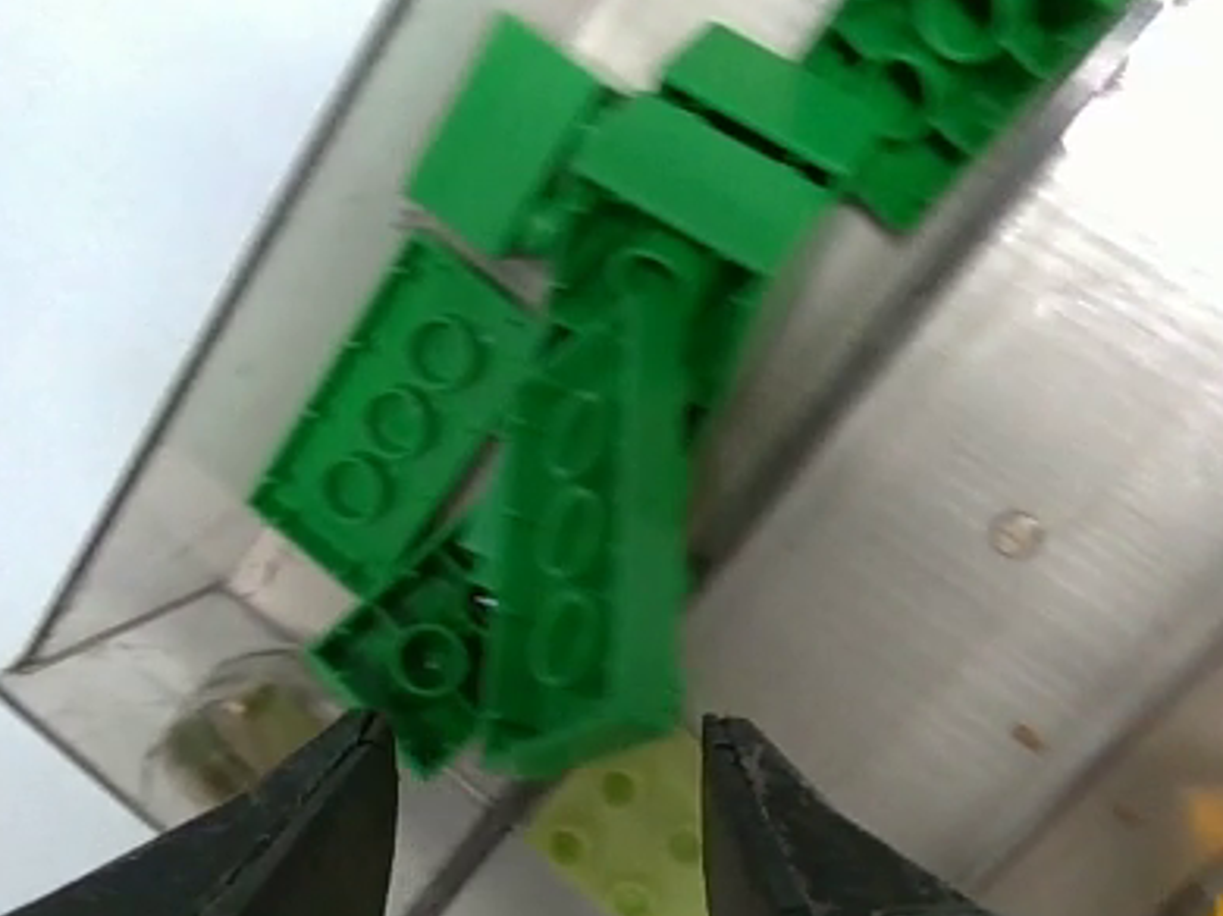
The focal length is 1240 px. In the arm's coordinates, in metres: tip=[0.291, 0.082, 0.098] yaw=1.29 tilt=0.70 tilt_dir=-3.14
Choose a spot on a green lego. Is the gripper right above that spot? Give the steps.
Green lego: pixel (412, 396)
Going straight down, the gripper lands at: (557, 727)
Gap right in the image: about -0.046 m
Gap up in the image: about 0.037 m
Image right, in the arm's axes = (cos(yaw), sin(yaw)) = (cos(1.29), sin(1.29)) = (0.277, 0.961)
Image up, in the arm's axes = (-sin(yaw), cos(yaw)) = (-0.961, 0.277)
Move = gap right * image right + gap up * image up = -0.046 * (0.277, 0.961) + 0.037 * (-0.961, 0.277) = (-0.048, -0.034) m
Target = tip + move = (0.291, 0.082) + (-0.048, -0.034) = (0.243, 0.048) m
Distance to move = sqrt((-0.048)^2 + (-0.034)^2) = 0.059 m
Lined up (within 0.02 m)? 0.059 >= 0.02, so no
